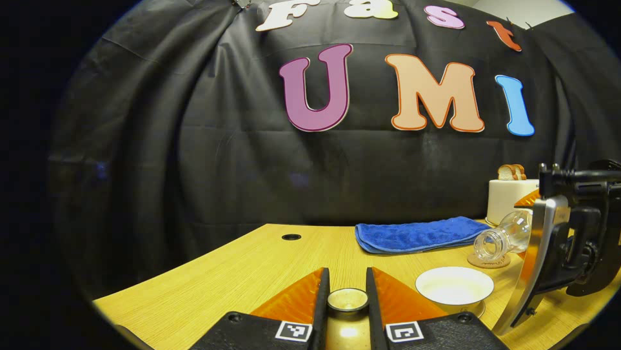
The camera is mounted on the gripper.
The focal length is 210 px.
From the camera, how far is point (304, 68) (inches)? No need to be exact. 25 inches
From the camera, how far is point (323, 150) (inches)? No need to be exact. 26 inches
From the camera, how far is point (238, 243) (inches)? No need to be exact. 19 inches
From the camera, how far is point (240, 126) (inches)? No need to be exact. 27 inches
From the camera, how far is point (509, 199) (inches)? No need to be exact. 14 inches
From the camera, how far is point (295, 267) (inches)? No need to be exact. 13 inches
